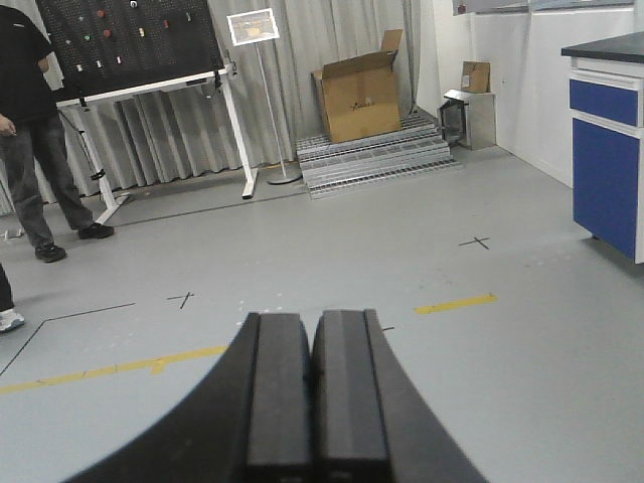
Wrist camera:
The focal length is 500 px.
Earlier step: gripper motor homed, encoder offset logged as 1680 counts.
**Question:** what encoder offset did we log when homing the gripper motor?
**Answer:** The logged encoder offset was 1680 counts.

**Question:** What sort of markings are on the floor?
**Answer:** Yellow tape strips and thin black lines and crosses

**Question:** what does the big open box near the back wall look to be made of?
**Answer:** It looks like brown cardboard.

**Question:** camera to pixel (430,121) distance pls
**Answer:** 3.52 m

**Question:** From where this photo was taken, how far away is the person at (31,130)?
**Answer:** 2.82 m

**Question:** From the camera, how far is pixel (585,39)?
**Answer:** 2.15 m

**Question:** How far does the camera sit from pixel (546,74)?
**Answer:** 2.57 m

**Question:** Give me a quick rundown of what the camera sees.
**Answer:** A workshop-like room with a pale floor marked with yellow and black tape, someone standing at the left, a cardboard box by the back wall, a blue and white cabinet on the right, and dark gripper fingers in the foreground.

